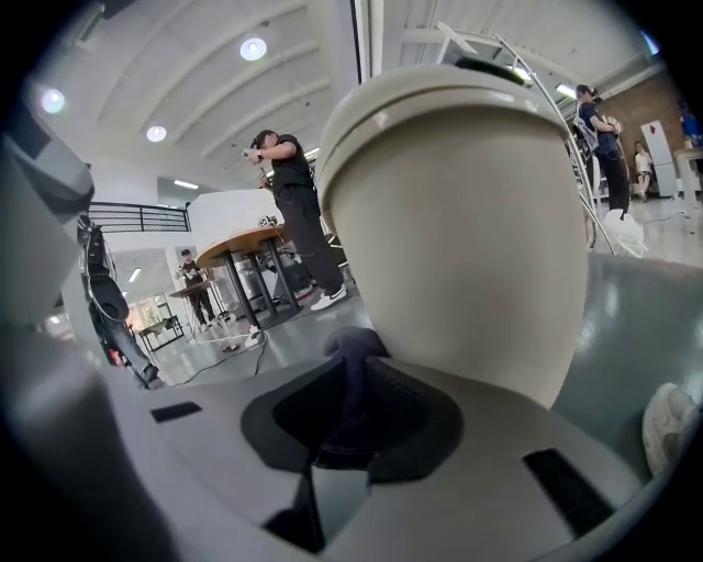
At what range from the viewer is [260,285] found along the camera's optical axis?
1.671 m

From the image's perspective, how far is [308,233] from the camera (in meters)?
1.167

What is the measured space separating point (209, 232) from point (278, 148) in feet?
13.938

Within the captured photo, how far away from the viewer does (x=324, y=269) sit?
1.228 meters

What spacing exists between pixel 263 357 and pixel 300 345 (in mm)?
219

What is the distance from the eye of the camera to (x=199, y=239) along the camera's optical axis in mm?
3707

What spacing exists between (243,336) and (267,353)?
0.710 m

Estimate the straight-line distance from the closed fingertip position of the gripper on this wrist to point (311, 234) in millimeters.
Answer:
1163

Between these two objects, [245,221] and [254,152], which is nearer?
[254,152]

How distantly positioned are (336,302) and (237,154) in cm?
748.4

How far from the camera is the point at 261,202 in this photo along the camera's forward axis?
3570 mm

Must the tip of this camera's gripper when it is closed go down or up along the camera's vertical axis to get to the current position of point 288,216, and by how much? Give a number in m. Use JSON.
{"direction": "up", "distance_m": 0.490}

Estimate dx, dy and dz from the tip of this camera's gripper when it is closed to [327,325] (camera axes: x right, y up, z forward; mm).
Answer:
(-132, -234, 814)

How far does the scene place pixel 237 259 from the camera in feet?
5.230

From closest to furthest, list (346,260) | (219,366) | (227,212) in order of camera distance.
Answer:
(219,366), (346,260), (227,212)

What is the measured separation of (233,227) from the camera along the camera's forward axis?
3.608 meters

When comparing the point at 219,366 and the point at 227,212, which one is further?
the point at 227,212

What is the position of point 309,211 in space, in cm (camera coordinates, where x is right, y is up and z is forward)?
(-32.2, 48.2, 117.4)

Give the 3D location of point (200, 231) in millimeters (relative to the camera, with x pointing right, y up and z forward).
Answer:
(-4338, 1273, 3673)

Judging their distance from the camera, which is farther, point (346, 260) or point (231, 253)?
point (346, 260)

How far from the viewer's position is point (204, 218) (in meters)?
3.610

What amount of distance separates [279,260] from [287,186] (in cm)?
66.1

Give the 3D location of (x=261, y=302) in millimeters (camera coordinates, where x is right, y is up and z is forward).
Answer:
(-1347, -403, 2282)

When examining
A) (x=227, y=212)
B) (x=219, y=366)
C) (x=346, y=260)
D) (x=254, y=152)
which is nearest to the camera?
(x=219, y=366)

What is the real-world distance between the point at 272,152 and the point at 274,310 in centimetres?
152.8

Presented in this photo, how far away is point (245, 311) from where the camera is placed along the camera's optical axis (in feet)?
4.181
